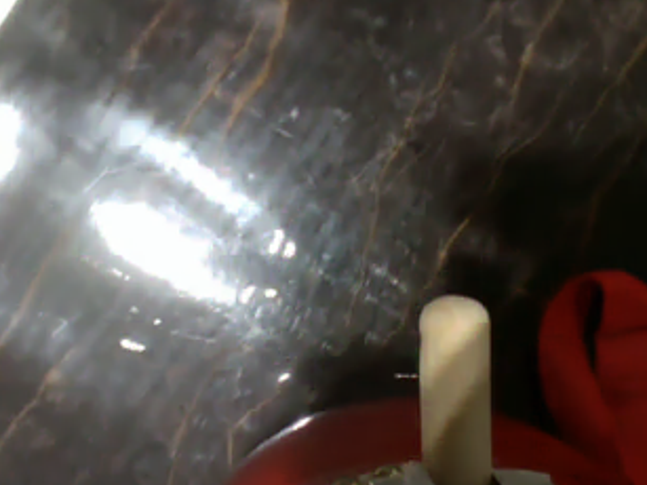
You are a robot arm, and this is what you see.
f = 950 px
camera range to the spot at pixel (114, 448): 38 cm
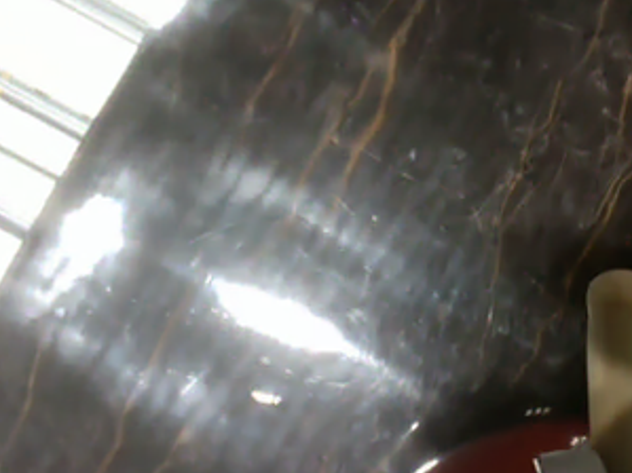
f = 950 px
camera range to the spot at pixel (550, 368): 38 cm
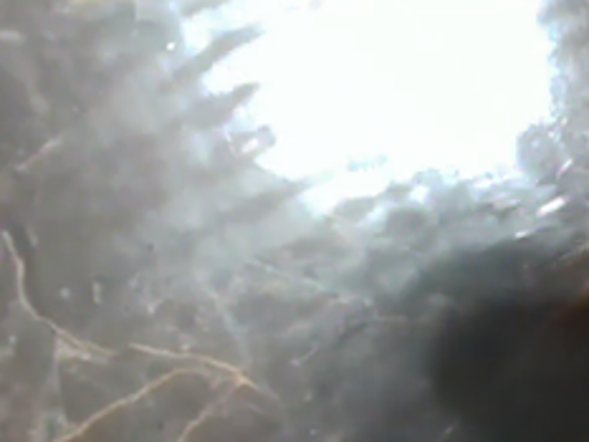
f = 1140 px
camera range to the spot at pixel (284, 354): 22 cm
